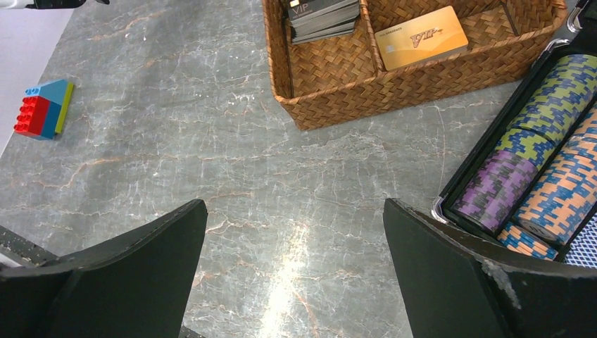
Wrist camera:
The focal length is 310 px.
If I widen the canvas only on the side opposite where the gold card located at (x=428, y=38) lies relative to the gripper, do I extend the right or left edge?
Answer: Left
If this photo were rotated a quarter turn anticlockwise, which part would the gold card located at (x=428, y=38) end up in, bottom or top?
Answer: Top
